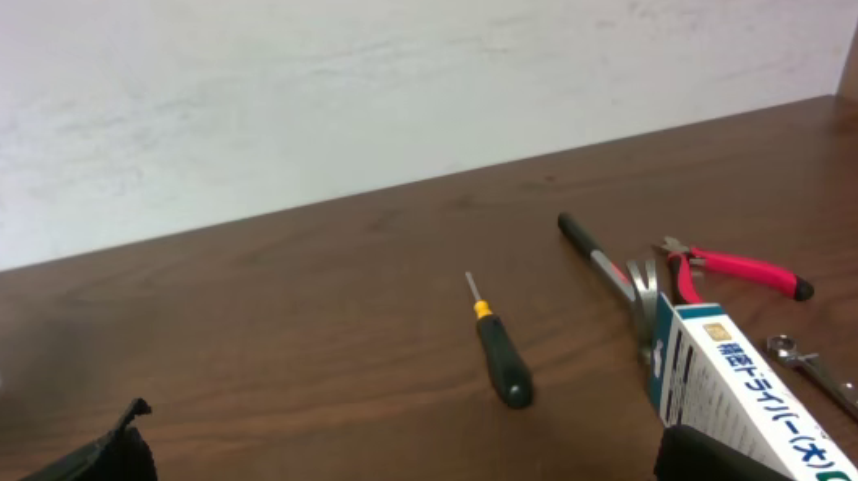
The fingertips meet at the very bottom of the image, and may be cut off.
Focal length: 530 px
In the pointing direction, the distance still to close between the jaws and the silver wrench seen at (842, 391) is 15.4 cm.
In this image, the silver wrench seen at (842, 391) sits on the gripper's right.
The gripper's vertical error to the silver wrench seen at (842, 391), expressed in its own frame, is 9.6 cm down.
